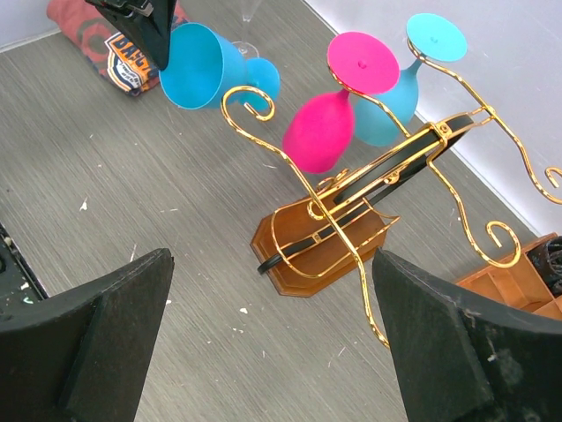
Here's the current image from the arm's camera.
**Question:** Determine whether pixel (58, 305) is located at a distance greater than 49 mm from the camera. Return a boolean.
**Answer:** True

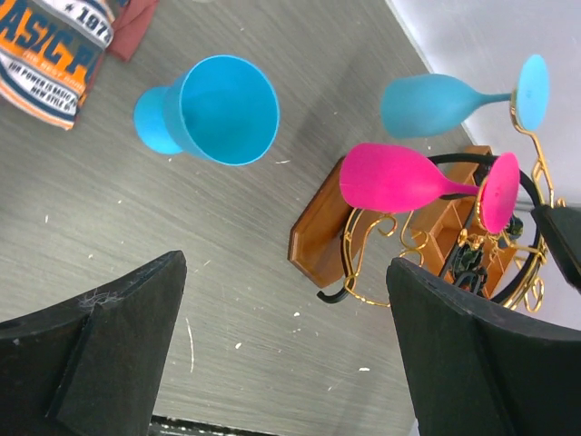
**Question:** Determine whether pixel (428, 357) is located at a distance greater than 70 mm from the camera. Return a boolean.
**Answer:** True

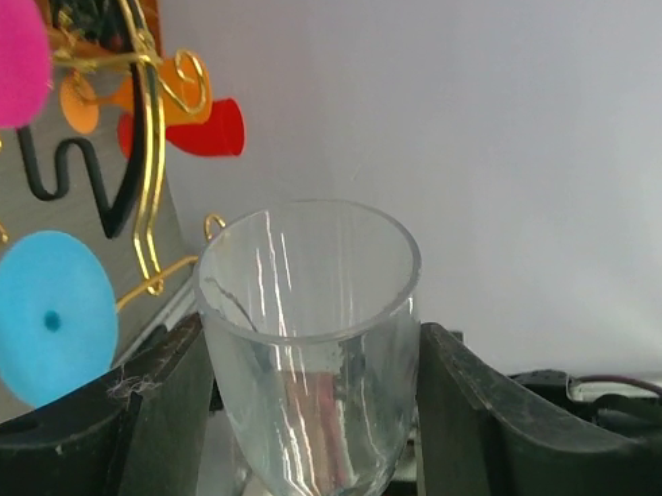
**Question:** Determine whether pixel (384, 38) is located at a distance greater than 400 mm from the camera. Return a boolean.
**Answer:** True

